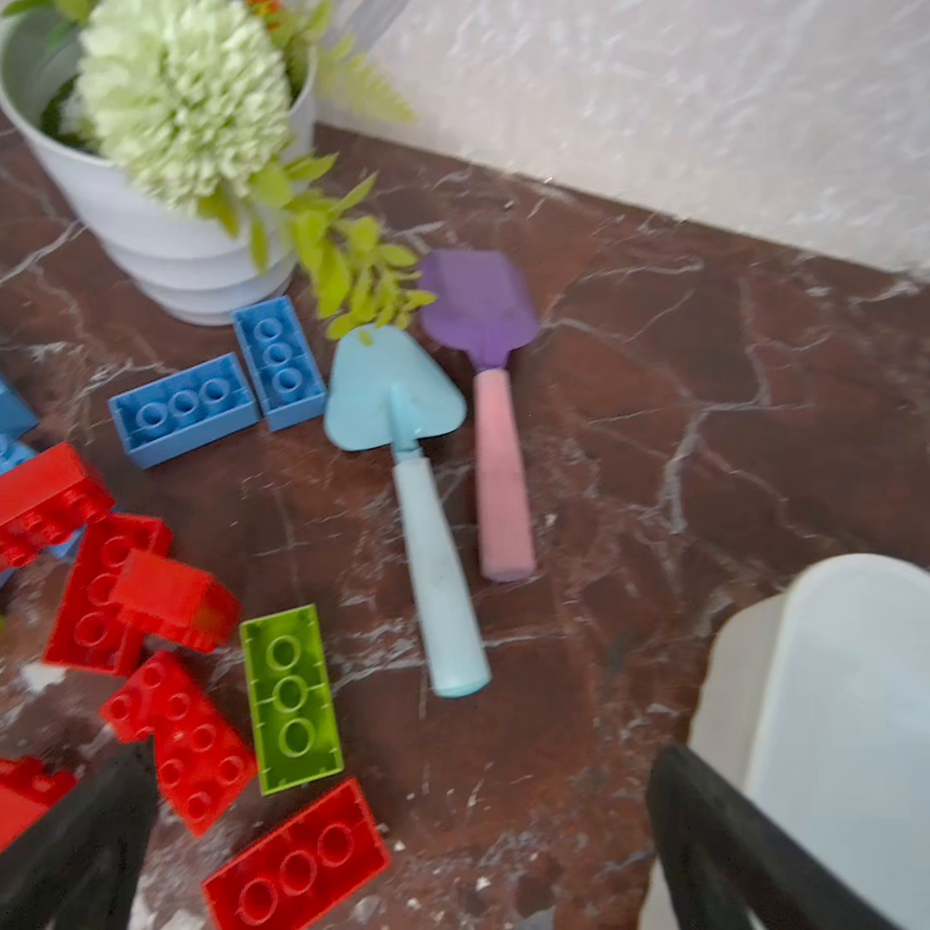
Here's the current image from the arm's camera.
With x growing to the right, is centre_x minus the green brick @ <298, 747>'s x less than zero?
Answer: no
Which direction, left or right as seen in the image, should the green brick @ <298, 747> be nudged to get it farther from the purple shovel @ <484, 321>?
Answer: left
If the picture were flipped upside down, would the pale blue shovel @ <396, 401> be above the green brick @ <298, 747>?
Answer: no
